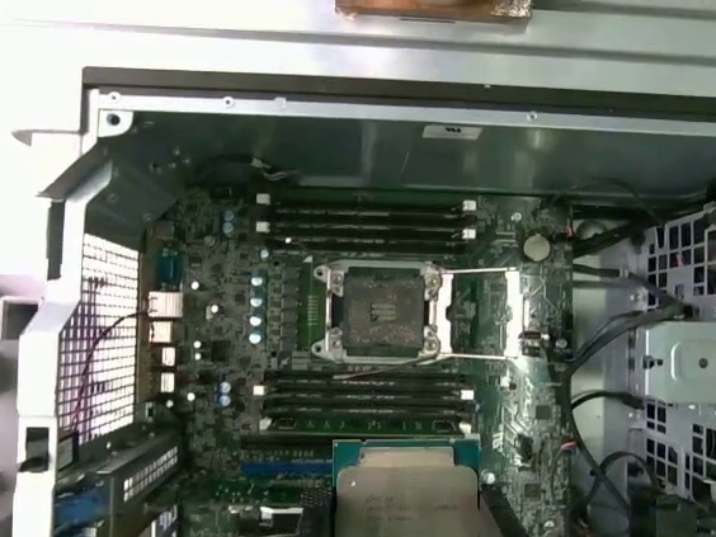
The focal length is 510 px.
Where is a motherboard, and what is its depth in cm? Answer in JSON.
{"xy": [348, 314], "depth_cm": 36.9}
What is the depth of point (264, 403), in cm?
36.1
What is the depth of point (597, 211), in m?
0.397
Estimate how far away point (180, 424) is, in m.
0.363
